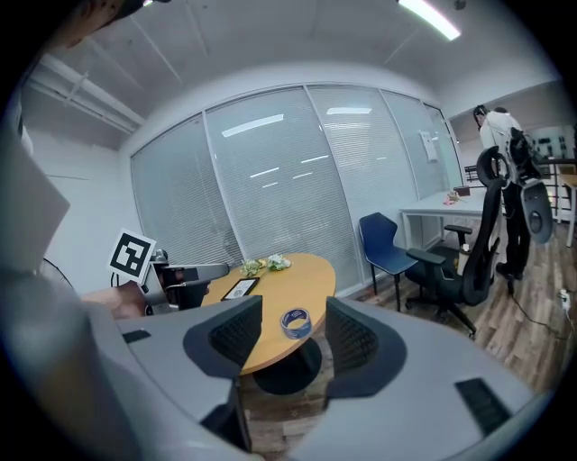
Please report the distance between the lens and the surface at (245,181). Use centimetres. Answer: 115.2
Camera-to-surface at (331,145) range? Use centimetres. Answer: 117.8
the depth at the surface at (313,145)? Use centimetres. Answer: 116.5
the depth at the blinds near (270,188)? Use centimetres. Answer: 118.1
Checking: how far is the surface at (281,252) from my camera right now? Use centimetres. Answer: 125.7
In this image, is the surface at (182,167) over 200 cm away from the camera? Return a boolean. Answer: false
Estimate the distance between the camera and the surface at (247,224). Use centimetres. Answer: 119.9
